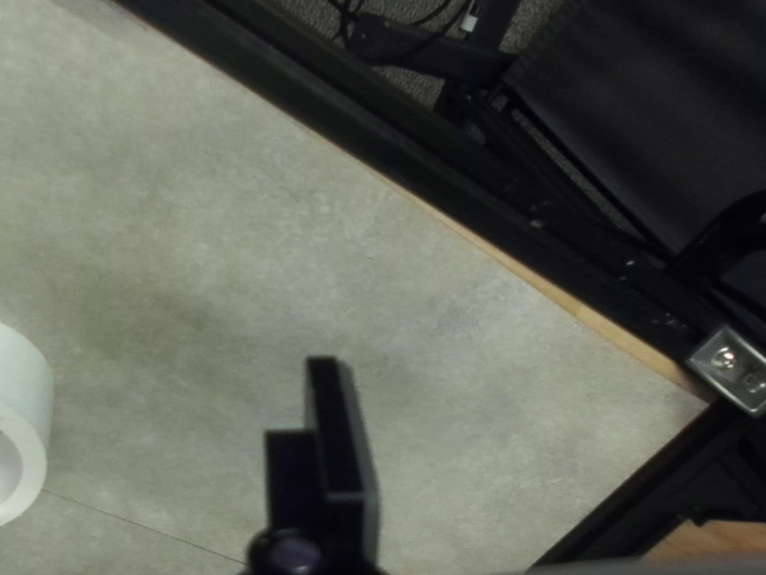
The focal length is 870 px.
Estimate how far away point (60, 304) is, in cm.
28.1
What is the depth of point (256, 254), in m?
0.279
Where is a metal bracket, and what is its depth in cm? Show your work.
Position in the image: (727, 361)
Edge pixels: (722, 395), (759, 350)
Size in pixels = √((759 - 722)² + (395 - 350)²) = 58 px
True size ≈ 2.1 cm
Distance = focal length · true size / size in pixels = 870 · 2.1 / 58 = 31.5 cm
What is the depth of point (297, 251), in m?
0.280
